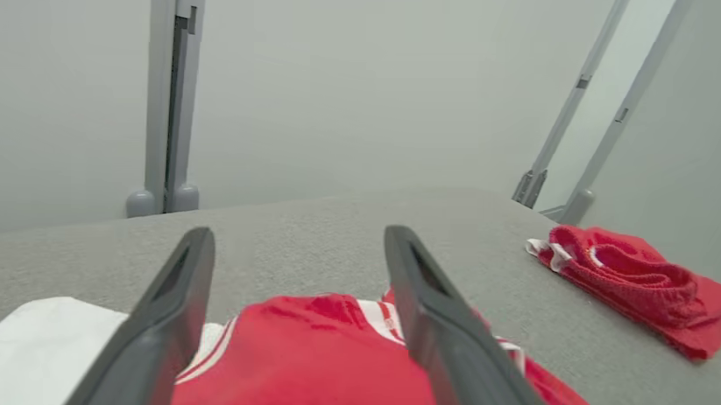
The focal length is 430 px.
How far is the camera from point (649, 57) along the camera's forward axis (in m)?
1.033

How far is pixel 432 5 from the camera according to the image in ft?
2.523

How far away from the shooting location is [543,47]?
1.012 meters

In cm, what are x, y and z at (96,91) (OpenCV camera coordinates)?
(-33.1, -14.0, 50.3)

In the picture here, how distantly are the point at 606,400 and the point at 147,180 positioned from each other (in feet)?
1.947

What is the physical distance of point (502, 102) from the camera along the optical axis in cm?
103.0

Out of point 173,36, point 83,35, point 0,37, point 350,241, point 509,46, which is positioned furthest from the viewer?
point 509,46

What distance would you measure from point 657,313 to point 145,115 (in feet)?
1.977

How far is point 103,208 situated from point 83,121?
136mm

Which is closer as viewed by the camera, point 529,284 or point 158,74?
point 529,284

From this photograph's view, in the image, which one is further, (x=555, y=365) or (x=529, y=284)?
(x=529, y=284)

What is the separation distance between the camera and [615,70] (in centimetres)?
110.7

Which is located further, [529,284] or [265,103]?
[265,103]

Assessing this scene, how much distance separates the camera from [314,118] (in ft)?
2.436

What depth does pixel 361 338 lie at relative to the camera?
0.180m

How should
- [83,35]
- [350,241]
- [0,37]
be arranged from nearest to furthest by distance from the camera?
[350,241] < [0,37] < [83,35]

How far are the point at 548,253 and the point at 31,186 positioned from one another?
24.16 inches

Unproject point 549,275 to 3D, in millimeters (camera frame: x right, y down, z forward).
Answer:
(177, 70, 427)

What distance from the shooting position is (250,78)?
0.634 metres

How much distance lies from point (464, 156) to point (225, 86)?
62.6 cm

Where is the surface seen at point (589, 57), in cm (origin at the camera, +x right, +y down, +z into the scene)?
(56.3, -36.1, 113.2)

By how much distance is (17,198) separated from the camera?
1.640 ft

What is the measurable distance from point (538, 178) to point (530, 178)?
0.066 ft
